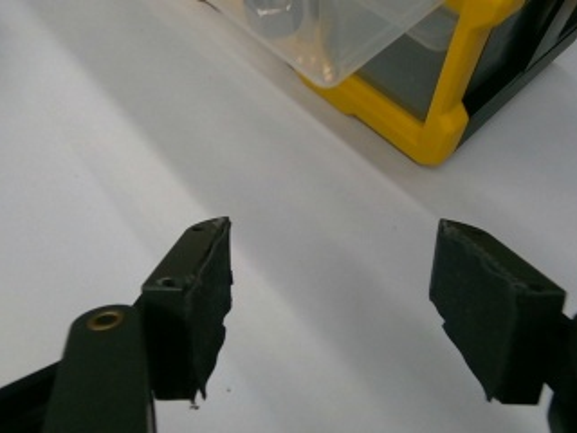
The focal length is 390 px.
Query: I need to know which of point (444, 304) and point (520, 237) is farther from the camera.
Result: point (520, 237)
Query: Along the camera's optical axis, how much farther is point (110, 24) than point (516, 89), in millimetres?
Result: 103
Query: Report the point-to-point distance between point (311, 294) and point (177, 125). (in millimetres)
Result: 163
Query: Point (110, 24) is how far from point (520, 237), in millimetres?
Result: 374
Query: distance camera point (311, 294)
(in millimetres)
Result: 229
